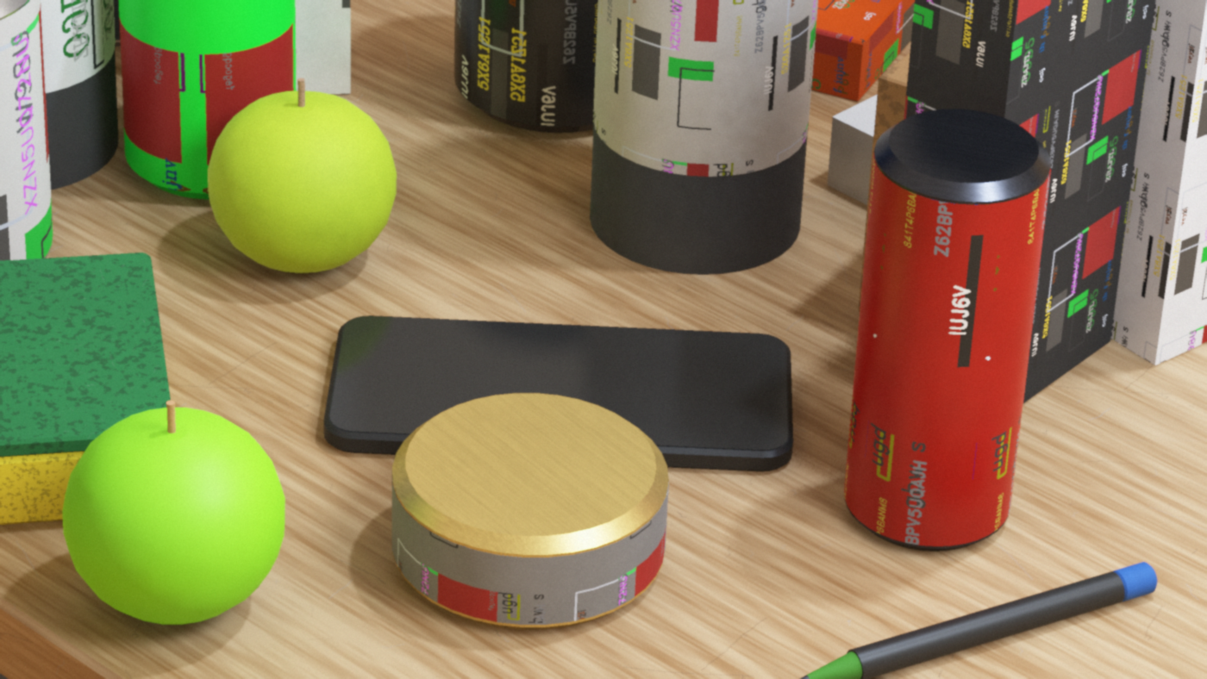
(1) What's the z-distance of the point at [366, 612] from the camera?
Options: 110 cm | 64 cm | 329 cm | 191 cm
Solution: 110 cm
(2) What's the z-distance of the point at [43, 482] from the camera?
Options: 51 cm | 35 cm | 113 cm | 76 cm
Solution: 113 cm
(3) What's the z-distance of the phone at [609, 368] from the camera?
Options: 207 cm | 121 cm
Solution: 121 cm
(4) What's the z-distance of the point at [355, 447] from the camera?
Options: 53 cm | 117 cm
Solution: 117 cm
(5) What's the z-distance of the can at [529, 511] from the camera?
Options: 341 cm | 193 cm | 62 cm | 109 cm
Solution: 109 cm
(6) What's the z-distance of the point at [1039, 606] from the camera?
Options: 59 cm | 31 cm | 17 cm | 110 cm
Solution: 110 cm
